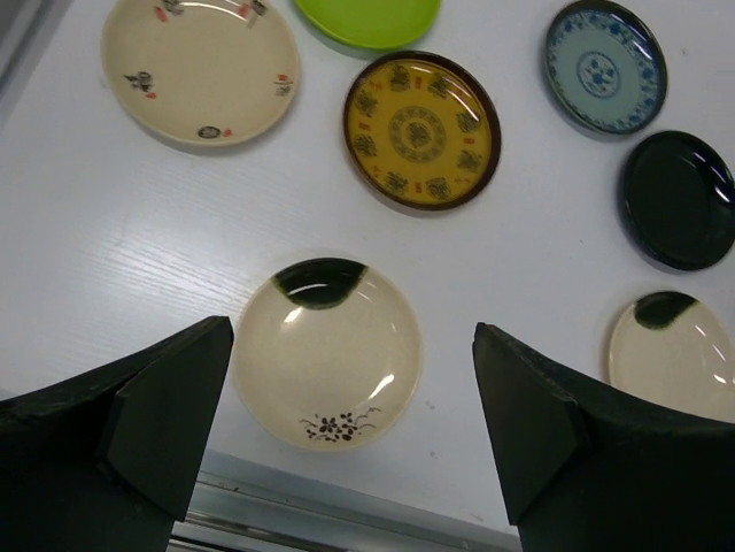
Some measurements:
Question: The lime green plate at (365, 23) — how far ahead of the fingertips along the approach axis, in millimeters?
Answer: 360 millimeters

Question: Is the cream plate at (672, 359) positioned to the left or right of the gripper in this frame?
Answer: right

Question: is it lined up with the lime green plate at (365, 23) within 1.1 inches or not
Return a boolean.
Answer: false

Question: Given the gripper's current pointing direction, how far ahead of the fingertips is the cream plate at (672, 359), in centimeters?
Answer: 14.6 centimeters

